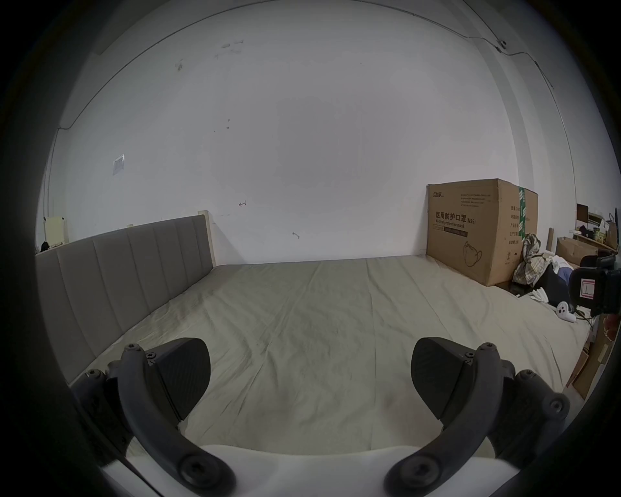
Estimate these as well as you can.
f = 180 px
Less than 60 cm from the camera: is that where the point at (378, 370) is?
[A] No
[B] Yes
[B]

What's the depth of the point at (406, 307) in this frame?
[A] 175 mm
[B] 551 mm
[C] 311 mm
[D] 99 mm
[B]

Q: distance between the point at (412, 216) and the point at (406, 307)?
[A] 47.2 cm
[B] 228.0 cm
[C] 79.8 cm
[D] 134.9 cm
[C]

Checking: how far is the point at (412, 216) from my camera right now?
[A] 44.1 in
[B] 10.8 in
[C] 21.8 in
[A]

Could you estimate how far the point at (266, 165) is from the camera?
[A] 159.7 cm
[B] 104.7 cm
[B]

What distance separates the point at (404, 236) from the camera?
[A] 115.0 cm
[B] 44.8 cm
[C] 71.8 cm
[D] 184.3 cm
[A]

